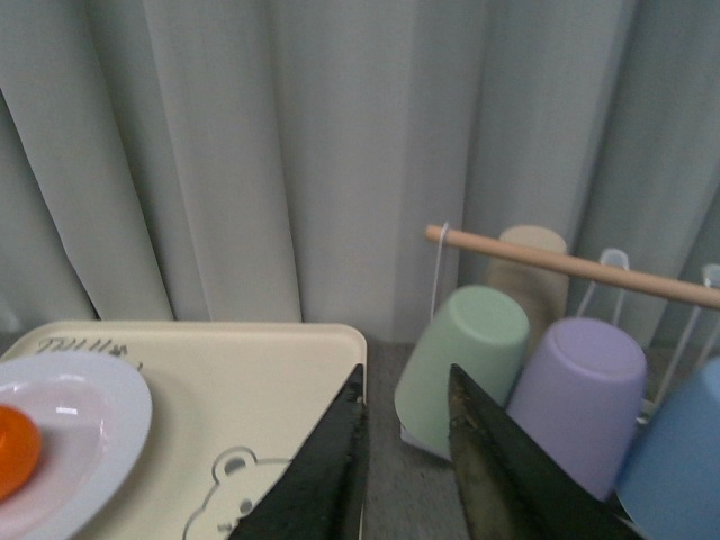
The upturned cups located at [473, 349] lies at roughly 273 mm from the camera.
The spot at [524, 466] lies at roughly 69 mm from the camera.
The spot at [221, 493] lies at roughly 352 mm from the camera.
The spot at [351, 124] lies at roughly 386 mm from the camera.
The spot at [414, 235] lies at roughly 426 mm from the camera.
